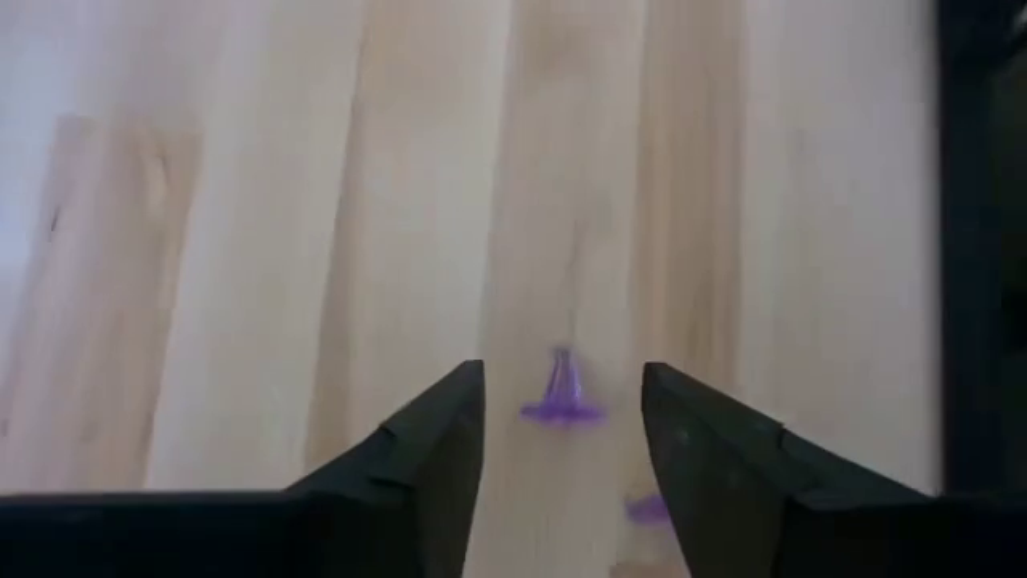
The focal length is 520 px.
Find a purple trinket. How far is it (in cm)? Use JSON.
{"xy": [560, 395], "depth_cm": 15.3}
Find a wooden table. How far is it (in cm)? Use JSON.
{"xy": [241, 241], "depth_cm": 15.4}
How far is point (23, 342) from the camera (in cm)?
14.7
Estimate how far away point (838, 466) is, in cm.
6.4
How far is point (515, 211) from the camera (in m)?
0.16
